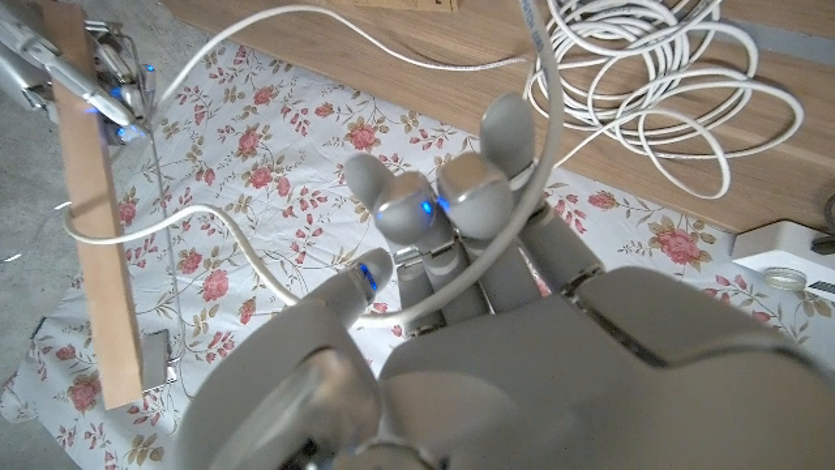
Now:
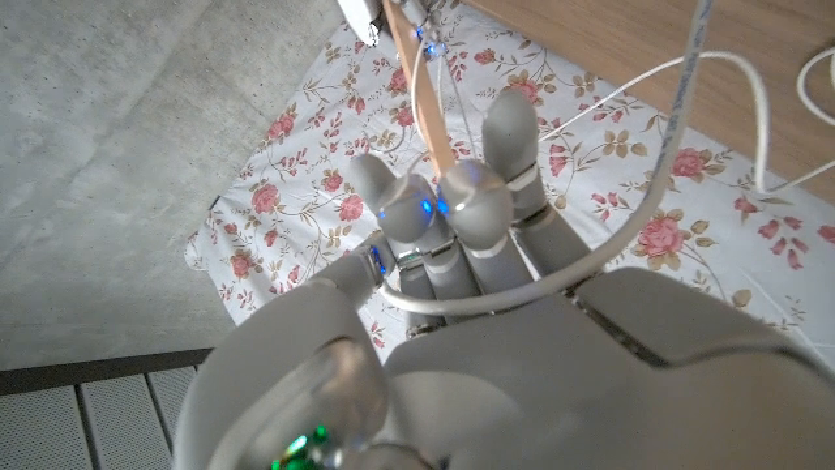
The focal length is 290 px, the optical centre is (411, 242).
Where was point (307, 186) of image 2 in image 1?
[160, 274]
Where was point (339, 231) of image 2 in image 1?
[205, 314]
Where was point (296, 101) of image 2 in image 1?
[135, 185]
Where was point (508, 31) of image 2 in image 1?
[339, 86]
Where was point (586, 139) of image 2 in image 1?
[421, 166]
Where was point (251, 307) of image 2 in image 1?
[105, 442]
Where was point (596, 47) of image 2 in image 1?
[406, 91]
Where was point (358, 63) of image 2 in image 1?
[201, 134]
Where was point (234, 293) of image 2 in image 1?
[78, 433]
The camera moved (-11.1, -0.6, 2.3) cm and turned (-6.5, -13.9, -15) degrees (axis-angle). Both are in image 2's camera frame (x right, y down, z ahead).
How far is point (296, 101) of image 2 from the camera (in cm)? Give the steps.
Same point in image 1: (135, 185)
Lens distortion: small, but non-square pixels can throw off triangulation
Depth by eye ≈ 81.5 cm
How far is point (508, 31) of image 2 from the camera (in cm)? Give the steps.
Same point in image 1: (339, 86)
Lens distortion: small, but non-square pixels can throw off triangulation
Depth by eye ≈ 61.9 cm
